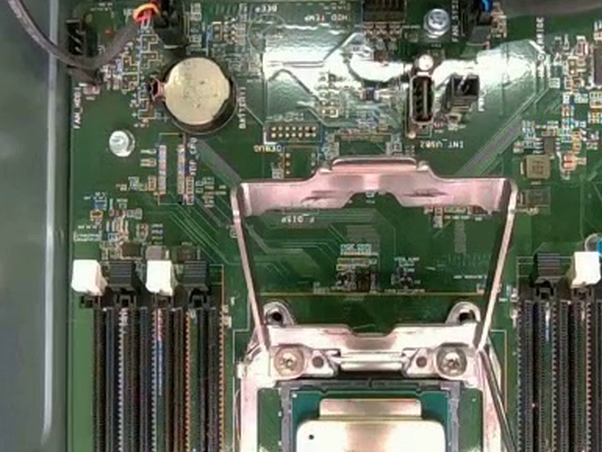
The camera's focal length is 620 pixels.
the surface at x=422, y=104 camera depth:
17.4cm.
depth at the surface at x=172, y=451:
18.1cm.
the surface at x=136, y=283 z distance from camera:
17.4cm.
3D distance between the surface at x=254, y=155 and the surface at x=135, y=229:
4.2cm.
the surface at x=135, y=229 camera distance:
18.9cm.
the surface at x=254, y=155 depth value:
18.8cm.
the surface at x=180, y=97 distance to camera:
18.5cm.
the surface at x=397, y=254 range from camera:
18.1cm.
